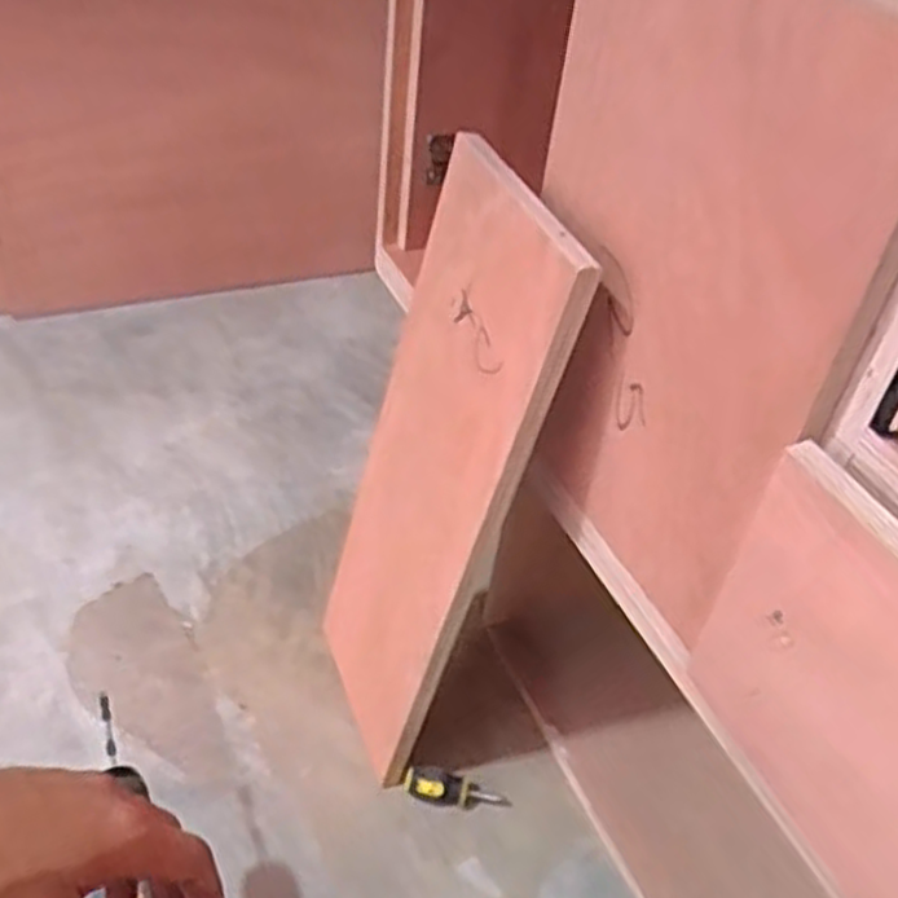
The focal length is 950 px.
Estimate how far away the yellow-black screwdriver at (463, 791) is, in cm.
91.6
